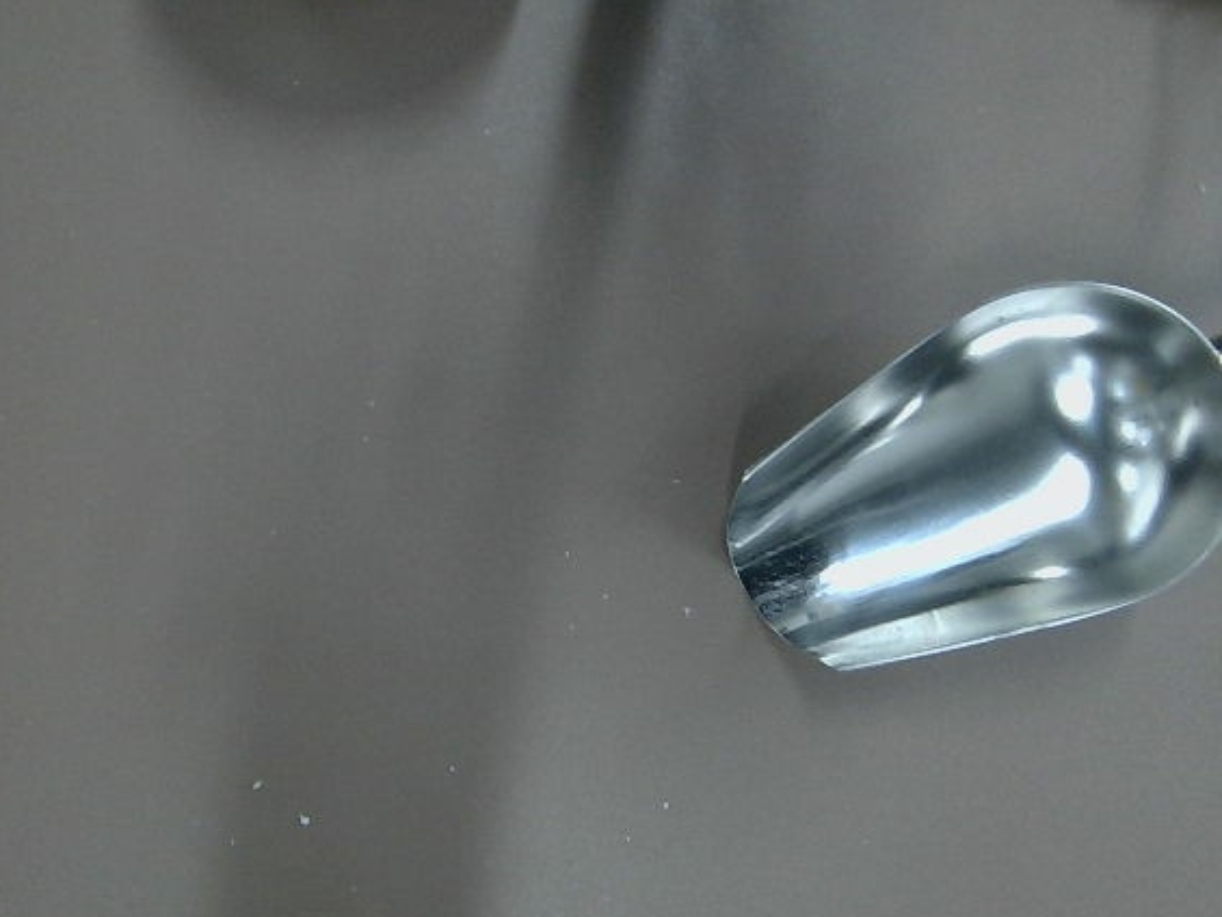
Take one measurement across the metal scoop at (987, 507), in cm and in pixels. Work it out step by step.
Physical span ≈ 9.4 cm
Edges: (945, 328), (1017, 631)
Span in pixels = √((1017 − 945)² + (631 − 328)²) = 311 px
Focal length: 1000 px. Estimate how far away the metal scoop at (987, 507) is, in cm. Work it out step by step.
Distance = focal length × physical span / span in pixels = 1000 × 9.4 / 311 = 30.2 cm
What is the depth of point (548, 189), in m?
0.342
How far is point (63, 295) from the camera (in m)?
0.343
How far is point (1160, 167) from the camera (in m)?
0.337
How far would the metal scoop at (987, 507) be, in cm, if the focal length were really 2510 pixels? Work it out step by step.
Distance = focal length × physical span / span in pixels = 2510 × 9.4 / 311 = 75.9 cm
